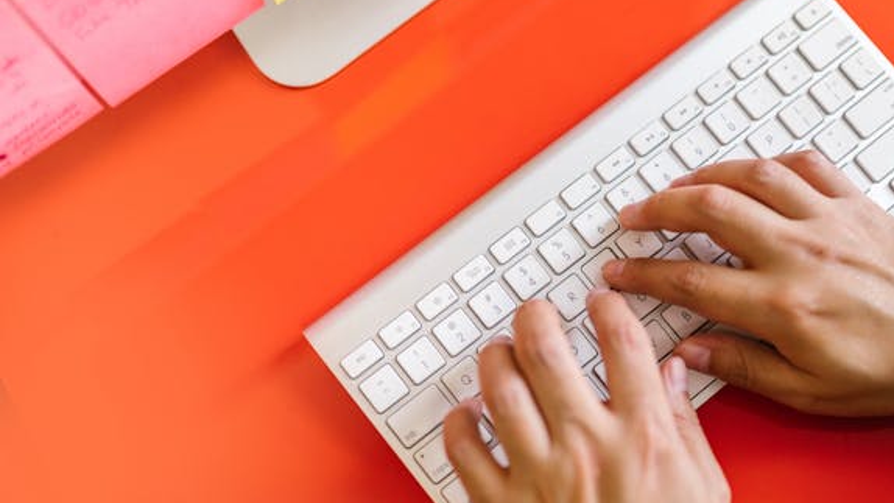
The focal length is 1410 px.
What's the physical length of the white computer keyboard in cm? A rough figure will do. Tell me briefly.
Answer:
Looks like 28 cm.
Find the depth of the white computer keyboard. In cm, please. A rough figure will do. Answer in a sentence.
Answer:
It's 62 cm away.
